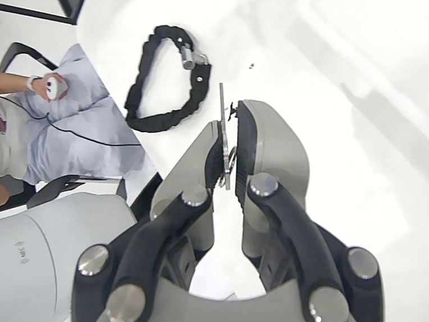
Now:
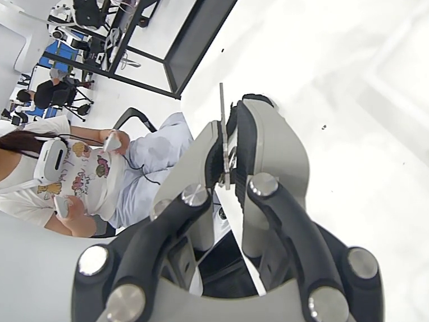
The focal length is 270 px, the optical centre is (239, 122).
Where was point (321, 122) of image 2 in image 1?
[248, 60]
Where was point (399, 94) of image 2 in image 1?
[334, 31]
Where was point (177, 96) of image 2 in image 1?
[73, 21]
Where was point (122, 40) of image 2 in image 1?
out of view
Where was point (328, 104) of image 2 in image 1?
[255, 38]
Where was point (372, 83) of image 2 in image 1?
[304, 17]
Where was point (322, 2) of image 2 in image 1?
out of view
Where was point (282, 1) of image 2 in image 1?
out of view
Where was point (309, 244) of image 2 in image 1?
on the gripper
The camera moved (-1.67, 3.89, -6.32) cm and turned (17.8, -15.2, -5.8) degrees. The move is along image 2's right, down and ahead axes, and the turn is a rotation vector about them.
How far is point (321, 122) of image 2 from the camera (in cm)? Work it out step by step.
Same point in image 1: (248, 60)
Lens distortion: small
Corrected for the turn = (248, 60) rotated by (-17.8, 15.2, 5.8) degrees = (324, 149)
Shift in y = 149 - 122 = 27 px
Pixels from centre = 149 - 122 = 27 px
Depth = (focal length · move down - pixels from centre · move ahead) / shift = (270 · 3.89 - 27 · (-6.32)) / 27 = (1050.3 - (-170.64)) / 27 = 1220.94 / 27 = 45.2 cm
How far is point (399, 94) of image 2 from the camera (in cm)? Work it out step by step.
Same point in image 1: (334, 31)
Lens distortion: too large to triangulate
Depth by eye ≈ 33.6 cm
